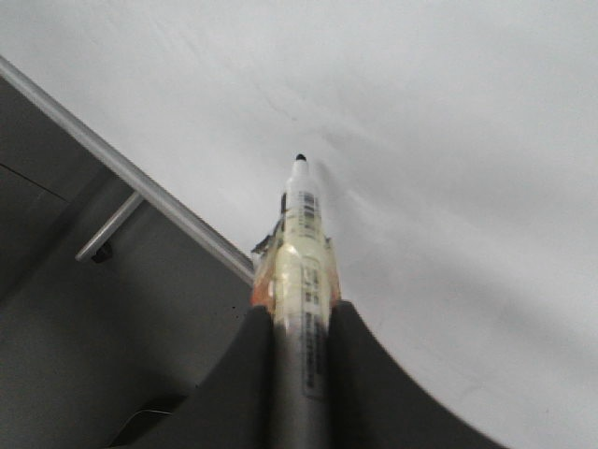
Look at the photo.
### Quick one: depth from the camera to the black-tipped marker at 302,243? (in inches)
5.4 in

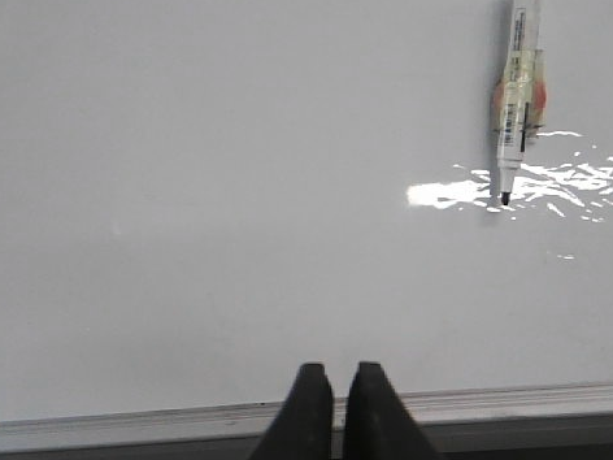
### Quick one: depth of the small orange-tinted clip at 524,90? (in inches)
13.7 in

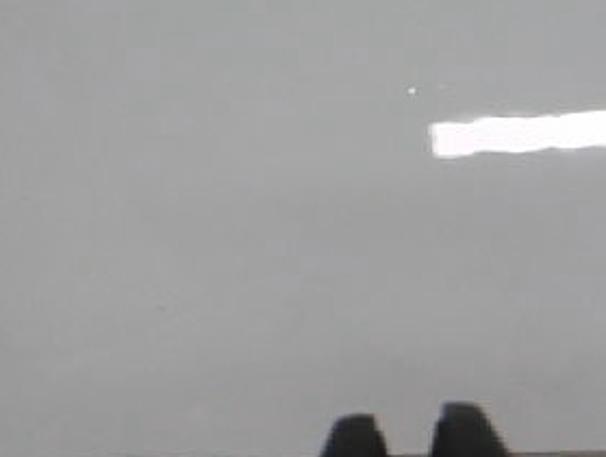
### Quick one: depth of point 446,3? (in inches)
14.5 in

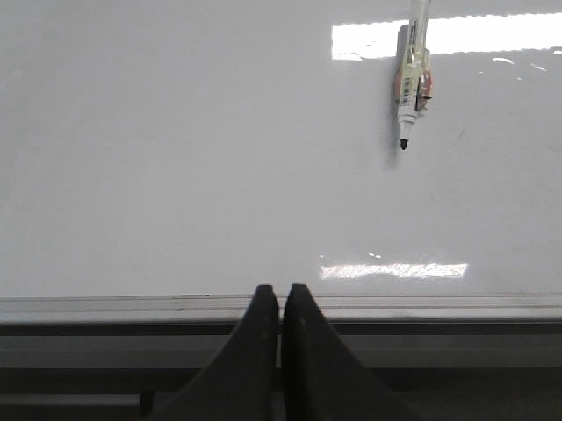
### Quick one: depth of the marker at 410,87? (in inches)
13.4 in

